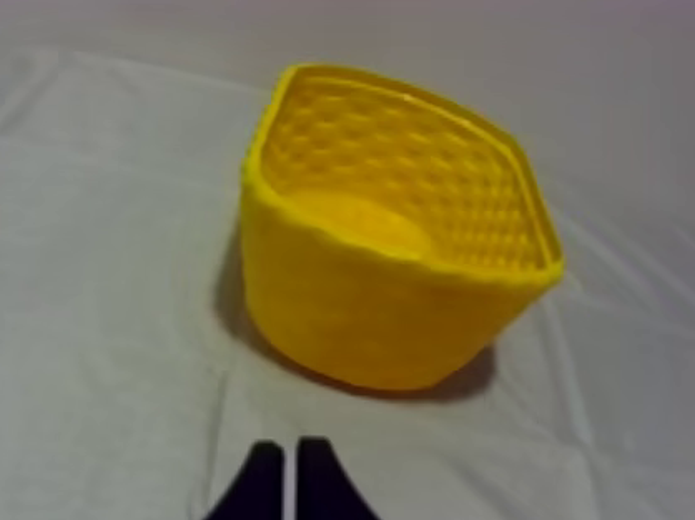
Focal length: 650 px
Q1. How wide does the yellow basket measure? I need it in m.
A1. 0.156

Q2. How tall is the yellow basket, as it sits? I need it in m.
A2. 0.105

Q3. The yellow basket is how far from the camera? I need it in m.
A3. 0.489

